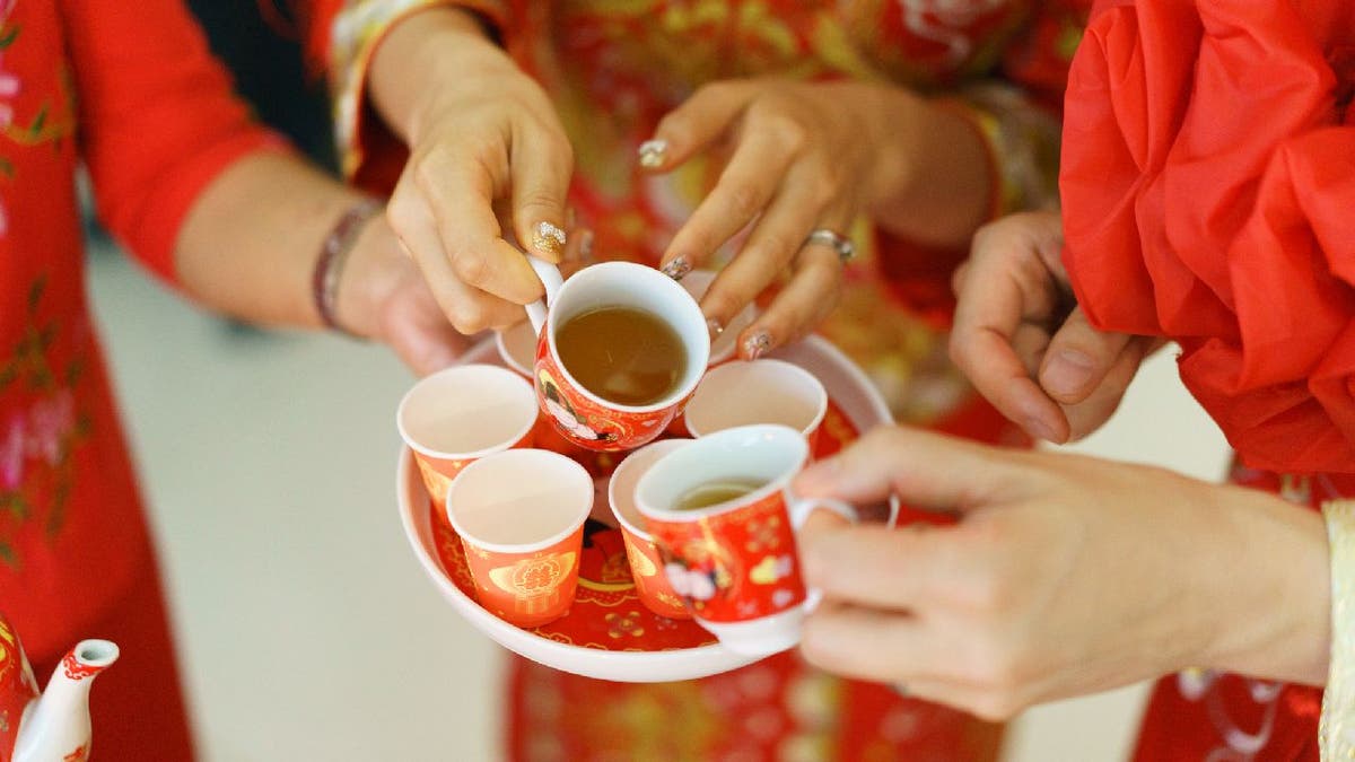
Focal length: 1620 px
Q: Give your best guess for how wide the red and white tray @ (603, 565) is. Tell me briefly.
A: About 6.8 in.
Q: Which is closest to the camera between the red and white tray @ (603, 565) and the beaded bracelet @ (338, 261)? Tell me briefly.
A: The red and white tray is closest.
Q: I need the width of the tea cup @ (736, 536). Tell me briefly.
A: 2.5 in or so.
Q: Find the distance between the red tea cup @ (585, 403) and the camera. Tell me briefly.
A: 22.8 in or so.
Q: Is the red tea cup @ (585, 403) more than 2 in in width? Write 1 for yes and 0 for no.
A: 1
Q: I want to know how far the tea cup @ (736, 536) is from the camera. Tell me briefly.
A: Looks like 19.9 in.
